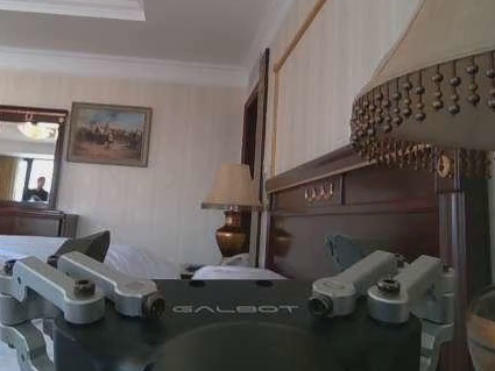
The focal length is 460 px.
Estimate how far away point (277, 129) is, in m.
2.951
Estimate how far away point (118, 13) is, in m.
3.706
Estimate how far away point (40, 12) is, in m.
3.708
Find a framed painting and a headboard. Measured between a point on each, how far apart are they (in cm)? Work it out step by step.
Framed painting: pixel (111, 135), depth ≈ 451.2 cm
Headboard: pixel (410, 213), depth ≈ 108.1 cm
Gap in the image plane ≈ 136.9 cm
Depth gap = 451.2 - 108.1 = 343.1 cm
Straight-line distance = √(gap in the image plane² + depth gap²) = √(136.9² + 343.1²) = 369.4 cm
